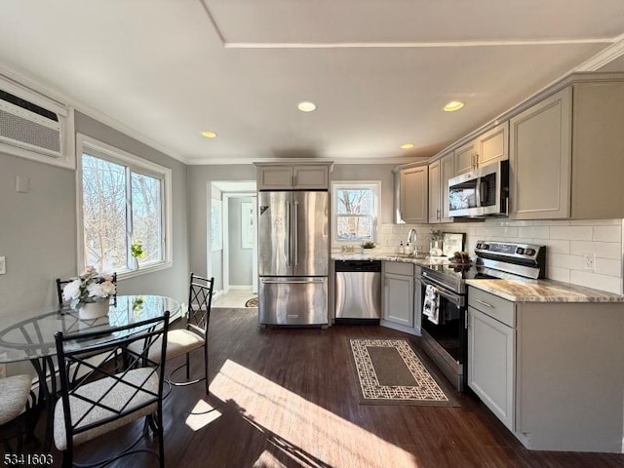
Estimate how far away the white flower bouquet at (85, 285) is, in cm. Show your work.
Endpoints: (60, 296), (115, 278)
Physical span ≈ 37.8 cm
Apparent span = √((115 - 60)² + (296 - 278)²) = 58 px
Focal length ≈ 280 px
Depth = focal length × physical span / apparent span = 280 × 37.8 / 58 = 182.5 cm
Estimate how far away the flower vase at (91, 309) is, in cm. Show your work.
Endpoints: (78, 314), (109, 305)
Physical span ≈ 21.3 cm
Apparent span = √((109 - 78)² + (314 - 305)²) = 32 px
Depth = focal length × physical span / apparent span = 280 × 21.3 / 32 = 186.4 cm
